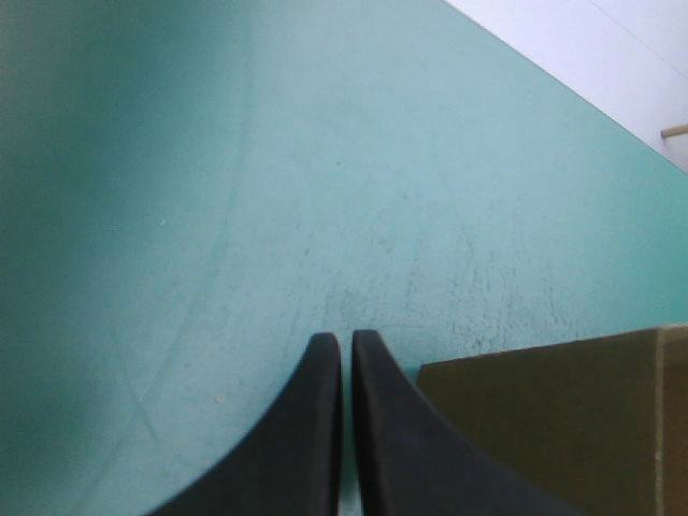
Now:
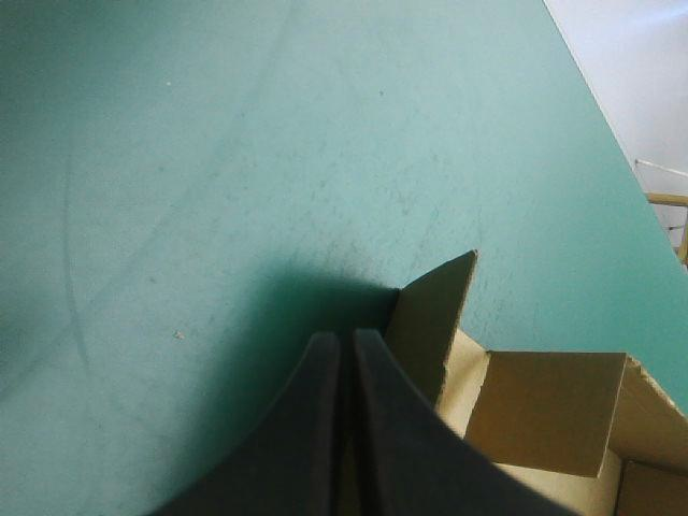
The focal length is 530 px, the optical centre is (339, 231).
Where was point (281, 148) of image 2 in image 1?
[263, 237]
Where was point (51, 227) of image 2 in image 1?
[107, 348]
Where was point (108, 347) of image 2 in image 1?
[167, 422]
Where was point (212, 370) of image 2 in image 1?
[251, 420]
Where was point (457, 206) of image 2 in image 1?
[438, 229]
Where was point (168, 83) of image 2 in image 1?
[164, 221]
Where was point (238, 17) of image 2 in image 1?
[204, 154]
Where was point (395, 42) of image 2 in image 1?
[339, 119]
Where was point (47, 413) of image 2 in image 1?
[136, 477]
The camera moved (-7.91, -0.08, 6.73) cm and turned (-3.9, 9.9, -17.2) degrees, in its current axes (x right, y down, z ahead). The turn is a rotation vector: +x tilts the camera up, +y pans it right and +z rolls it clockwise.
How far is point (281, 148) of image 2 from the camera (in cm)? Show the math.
Same point in image 1: (263, 237)
Lens distortion: small
Corrected for the turn = (263, 237) rotated by (3.9, -9.9, 17.2) degrees = (174, 163)
Parallax in x = 174 − 281 = -107 px
Pixels from centre = 174 − 339 = -165 px
Depth = (focal length × move right − pixels from centre × move ahead) ÷ parallax = (530 × (-7.91) − (-165) × 6.73) ÷ (-107) = (-4192.3 − (-1110.45)) ÷ (-107) = -3081.85 ÷ (-107) = 28.8 cm
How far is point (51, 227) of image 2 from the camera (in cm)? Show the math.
Same point in image 1: (107, 348)
Lens distortion: small
Corrected for the turn = (107, 348) rotated by (3.9, -9.9, 17.2) degrees = (-31, 226)
Parallax in x = -31 − 51 = -82 px
Pixels from centre = -31 − 339 = -370 px
Depth = (focal length × move right − pixels from centre × move ahead) ÷ parallax = (530 × (-7.91) − (-370) × 6.73) ÷ (-82) = (-4192.3 − (-2490.1)) ÷ (-82) = -1702.2 ÷ (-82) = 20.8 cm
